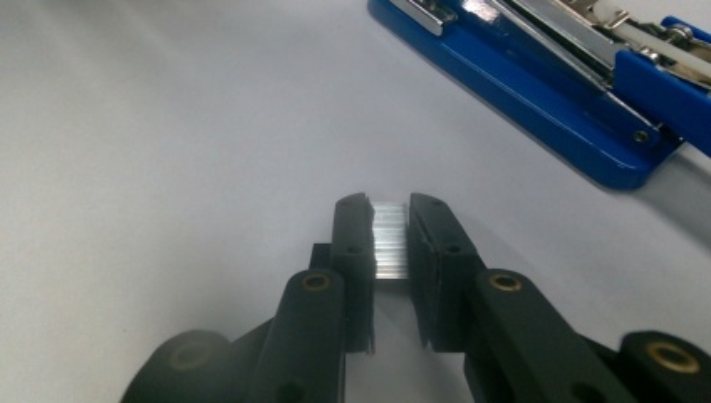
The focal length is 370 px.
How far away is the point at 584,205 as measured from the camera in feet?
0.385

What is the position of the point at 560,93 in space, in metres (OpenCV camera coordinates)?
(0.070, -0.037, 0.123)

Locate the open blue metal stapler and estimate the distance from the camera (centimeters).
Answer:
(537,76), 12.7 centimeters

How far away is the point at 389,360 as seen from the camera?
0.326ft

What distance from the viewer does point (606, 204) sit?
117 mm

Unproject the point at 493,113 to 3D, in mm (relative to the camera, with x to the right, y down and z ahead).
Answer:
(52, -33, 135)

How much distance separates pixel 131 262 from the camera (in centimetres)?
11.5

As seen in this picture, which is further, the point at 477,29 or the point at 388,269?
the point at 477,29

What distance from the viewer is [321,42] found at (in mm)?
157

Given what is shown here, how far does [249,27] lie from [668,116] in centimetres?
15.9

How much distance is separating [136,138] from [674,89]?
174 millimetres

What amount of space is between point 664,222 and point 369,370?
102 millimetres

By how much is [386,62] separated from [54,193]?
13.3 cm

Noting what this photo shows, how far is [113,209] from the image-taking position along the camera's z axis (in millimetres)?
124

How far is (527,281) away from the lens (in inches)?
2.55

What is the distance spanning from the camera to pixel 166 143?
13.6cm

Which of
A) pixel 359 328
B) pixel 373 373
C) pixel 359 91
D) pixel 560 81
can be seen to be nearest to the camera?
pixel 359 328

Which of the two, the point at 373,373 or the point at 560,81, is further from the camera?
the point at 560,81
